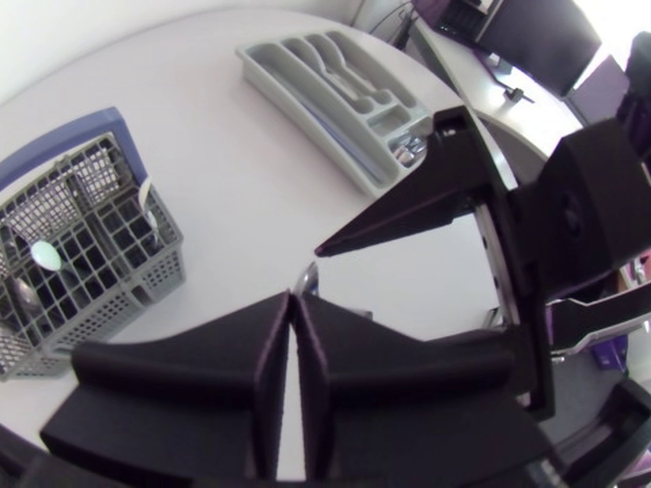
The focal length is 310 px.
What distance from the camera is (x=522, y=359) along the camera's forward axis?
0.101 meters

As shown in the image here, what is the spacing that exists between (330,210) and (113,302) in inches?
12.01

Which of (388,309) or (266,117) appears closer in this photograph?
(388,309)

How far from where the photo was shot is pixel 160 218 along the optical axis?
229 mm

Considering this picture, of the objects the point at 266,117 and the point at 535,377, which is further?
the point at 266,117

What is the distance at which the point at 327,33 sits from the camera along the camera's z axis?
21.95 inches

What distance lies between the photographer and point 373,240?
0.150m

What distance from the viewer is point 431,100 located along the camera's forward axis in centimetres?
67.8

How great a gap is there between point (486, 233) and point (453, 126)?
0.059 metres

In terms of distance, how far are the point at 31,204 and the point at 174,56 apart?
427mm

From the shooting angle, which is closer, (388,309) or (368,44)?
(388,309)

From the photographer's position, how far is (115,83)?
0.389 meters

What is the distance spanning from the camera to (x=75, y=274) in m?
0.183

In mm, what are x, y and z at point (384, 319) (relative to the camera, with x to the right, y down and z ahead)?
(80, 101, 398)

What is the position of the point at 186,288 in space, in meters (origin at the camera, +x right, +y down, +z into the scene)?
(-0.157, 0.053, 0.324)

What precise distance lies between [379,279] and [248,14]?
2.282 ft

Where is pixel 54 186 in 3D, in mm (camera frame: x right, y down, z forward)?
(-248, -49, 198)

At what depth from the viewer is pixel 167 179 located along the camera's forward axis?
0.364 m

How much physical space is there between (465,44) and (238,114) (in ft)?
3.777

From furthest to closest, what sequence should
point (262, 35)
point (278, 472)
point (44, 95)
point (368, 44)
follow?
point (368, 44) > point (262, 35) > point (44, 95) > point (278, 472)

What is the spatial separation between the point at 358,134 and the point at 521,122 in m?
0.823

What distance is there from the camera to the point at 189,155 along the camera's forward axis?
1.277 ft

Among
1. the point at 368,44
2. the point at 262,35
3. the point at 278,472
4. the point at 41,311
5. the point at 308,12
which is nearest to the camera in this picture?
the point at 41,311
